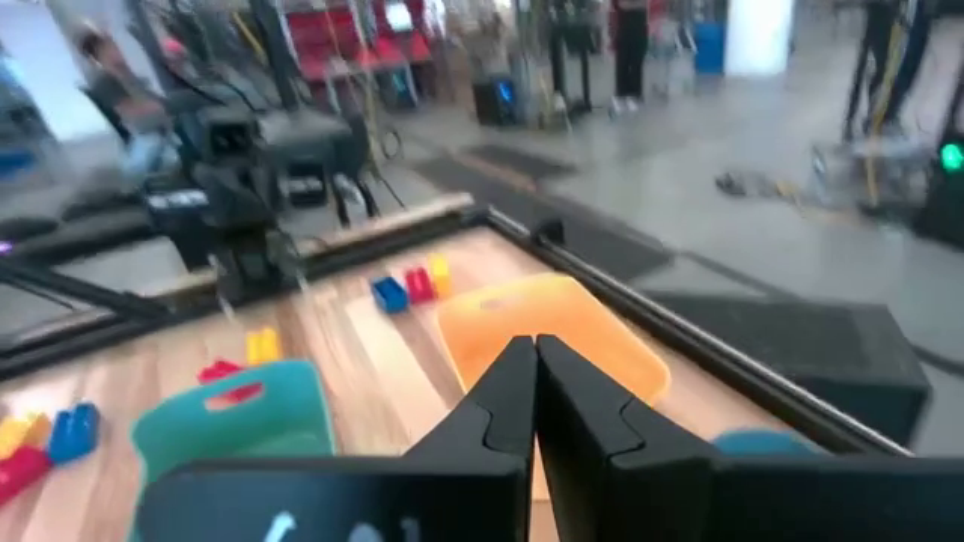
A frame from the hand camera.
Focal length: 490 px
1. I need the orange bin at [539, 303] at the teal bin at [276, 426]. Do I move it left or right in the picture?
left
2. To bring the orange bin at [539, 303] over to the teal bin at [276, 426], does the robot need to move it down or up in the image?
down
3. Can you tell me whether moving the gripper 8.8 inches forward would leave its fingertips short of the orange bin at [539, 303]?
yes
